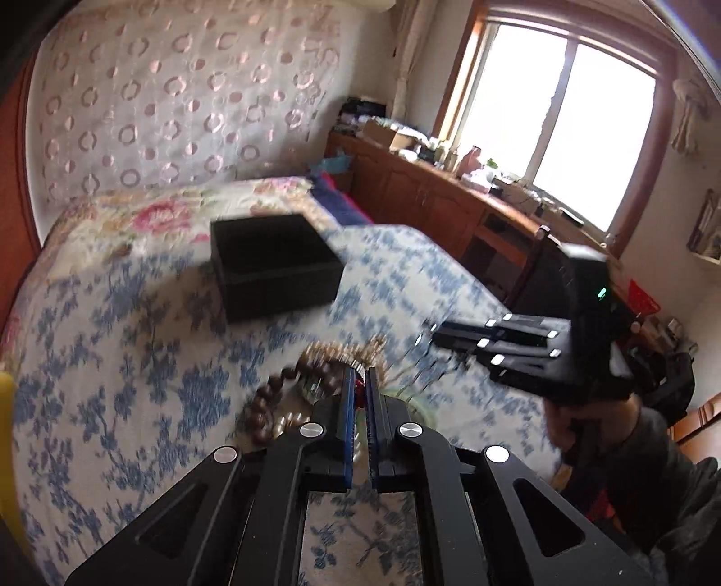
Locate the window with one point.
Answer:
[563,112]

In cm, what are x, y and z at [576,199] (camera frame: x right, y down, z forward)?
(128.7, -64.4, 118.7)

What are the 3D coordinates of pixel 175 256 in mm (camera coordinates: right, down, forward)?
(-250, -68, 311)

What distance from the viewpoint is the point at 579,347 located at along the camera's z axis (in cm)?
15.6

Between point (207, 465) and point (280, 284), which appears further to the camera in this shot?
point (280, 284)

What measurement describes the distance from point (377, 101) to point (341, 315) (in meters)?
2.24

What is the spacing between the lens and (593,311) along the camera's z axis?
0.14 metres

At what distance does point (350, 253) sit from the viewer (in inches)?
16.45

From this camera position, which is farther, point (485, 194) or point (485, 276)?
point (485, 276)

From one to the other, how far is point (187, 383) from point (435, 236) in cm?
151.7

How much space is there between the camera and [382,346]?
29.0cm

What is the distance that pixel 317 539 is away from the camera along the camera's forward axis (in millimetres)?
141

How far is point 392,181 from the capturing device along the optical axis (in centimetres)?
165.1

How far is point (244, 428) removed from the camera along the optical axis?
0.624 feet

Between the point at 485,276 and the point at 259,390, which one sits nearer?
the point at 259,390

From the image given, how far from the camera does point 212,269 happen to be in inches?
12.33

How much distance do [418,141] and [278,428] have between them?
194.5 centimetres

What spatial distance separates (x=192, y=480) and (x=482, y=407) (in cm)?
28.3
